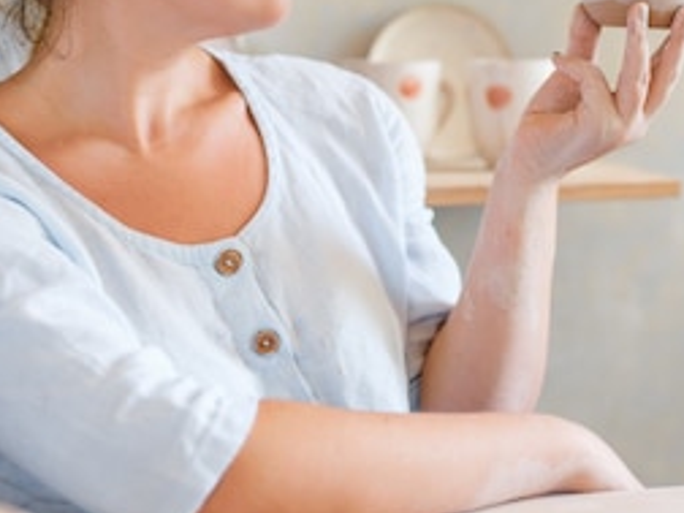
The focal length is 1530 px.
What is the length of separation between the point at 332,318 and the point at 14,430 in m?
0.37

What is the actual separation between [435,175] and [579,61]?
28.7 inches

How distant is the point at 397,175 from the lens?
61.7 inches

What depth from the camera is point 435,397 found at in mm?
1540

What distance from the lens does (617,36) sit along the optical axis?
7.88 feet

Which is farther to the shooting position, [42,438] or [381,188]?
[381,188]

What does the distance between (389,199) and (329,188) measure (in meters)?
0.07

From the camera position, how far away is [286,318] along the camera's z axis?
141cm

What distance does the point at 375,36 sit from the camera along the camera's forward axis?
234 cm

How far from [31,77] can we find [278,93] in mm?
251

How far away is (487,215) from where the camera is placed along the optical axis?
1.52 meters

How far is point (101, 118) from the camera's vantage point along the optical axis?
58.2 inches

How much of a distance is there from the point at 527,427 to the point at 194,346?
316 millimetres

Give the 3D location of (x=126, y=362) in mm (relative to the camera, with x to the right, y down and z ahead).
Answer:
(-153, 75, 1112)

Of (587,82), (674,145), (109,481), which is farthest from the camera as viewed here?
(674,145)

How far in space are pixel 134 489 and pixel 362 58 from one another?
137 cm

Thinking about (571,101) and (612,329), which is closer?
(571,101)

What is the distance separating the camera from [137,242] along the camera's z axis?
53.9 inches

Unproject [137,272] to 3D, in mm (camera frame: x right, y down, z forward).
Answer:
(-178, 14, 1349)

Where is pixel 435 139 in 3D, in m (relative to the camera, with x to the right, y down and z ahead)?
(0.14, -0.17, 2.25)

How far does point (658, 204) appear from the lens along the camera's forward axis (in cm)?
247

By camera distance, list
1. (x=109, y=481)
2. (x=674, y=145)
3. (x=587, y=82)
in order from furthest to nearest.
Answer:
(x=674, y=145), (x=587, y=82), (x=109, y=481)
